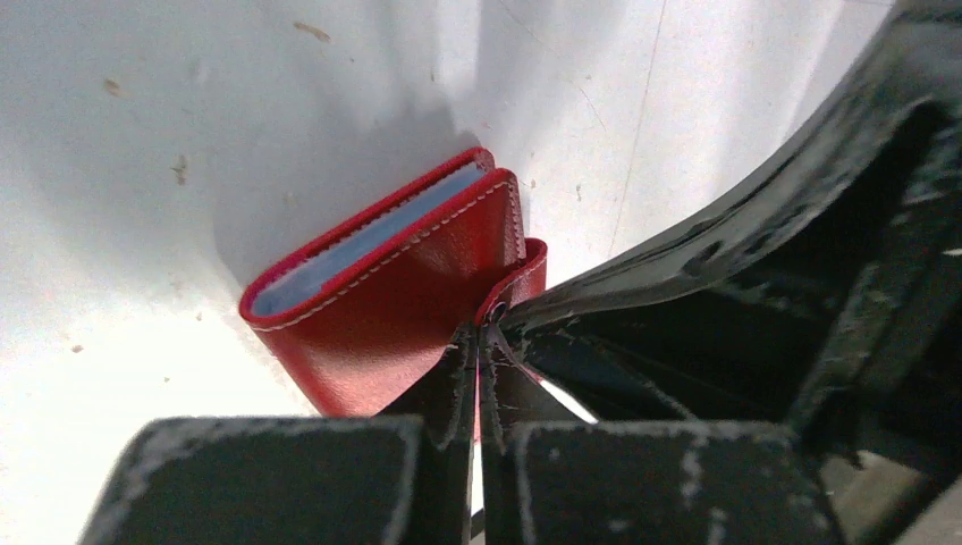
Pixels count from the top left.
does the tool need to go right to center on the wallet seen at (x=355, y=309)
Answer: No
